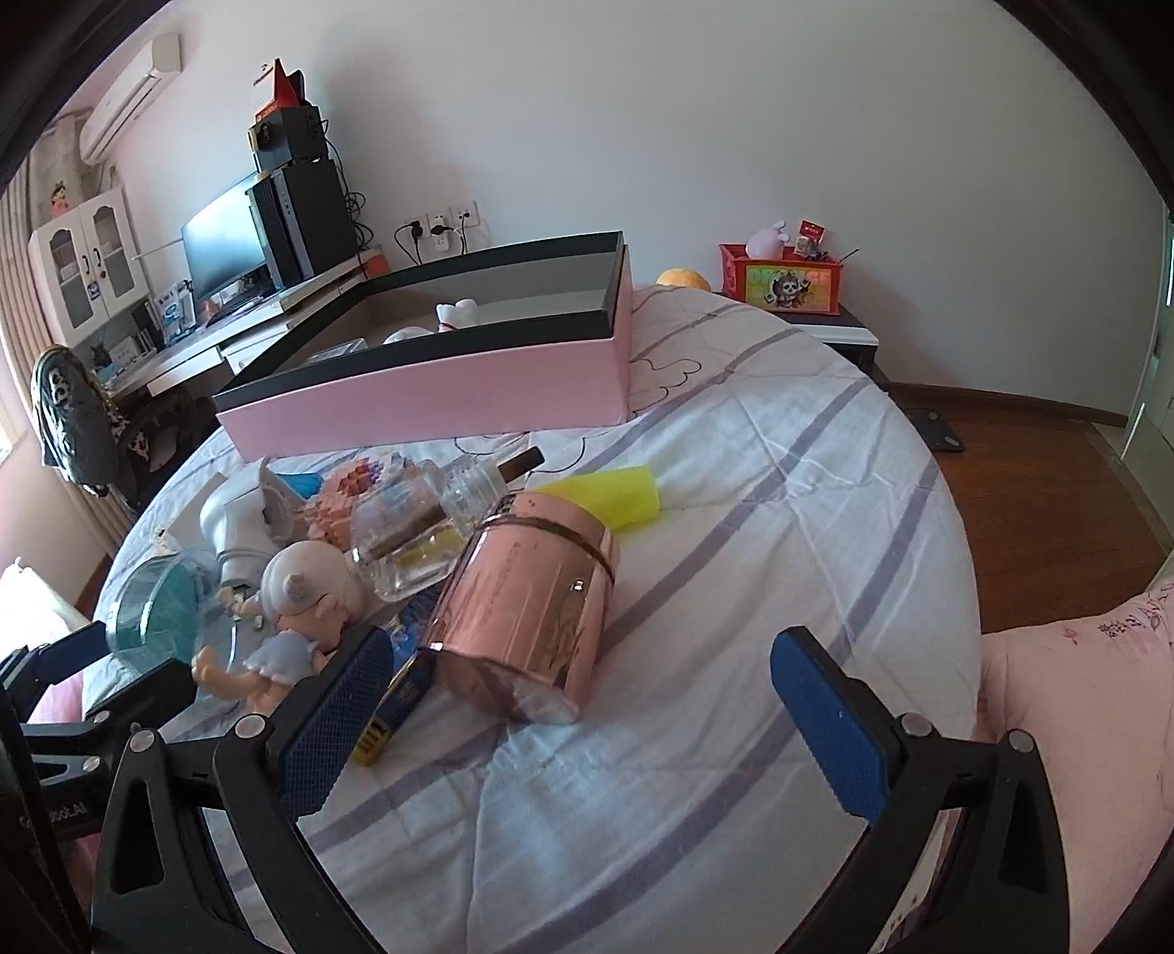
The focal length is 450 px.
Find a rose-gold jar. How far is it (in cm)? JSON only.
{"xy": [515, 627], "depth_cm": 10.0}
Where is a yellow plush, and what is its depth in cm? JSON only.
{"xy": [679, 276], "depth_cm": 104.1}
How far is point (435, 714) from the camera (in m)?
0.12
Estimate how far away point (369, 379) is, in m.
0.22
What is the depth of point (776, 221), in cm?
110.3
